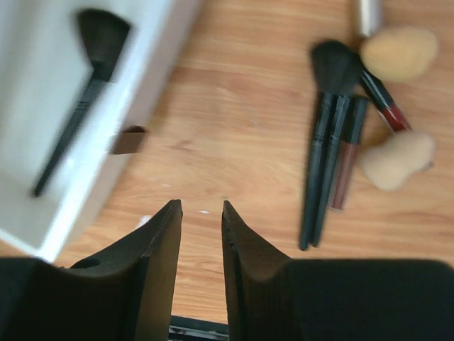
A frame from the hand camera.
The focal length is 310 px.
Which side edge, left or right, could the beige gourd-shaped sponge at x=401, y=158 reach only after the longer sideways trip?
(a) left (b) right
(a) left
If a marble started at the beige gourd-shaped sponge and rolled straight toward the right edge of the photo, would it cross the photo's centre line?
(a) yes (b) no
(b) no
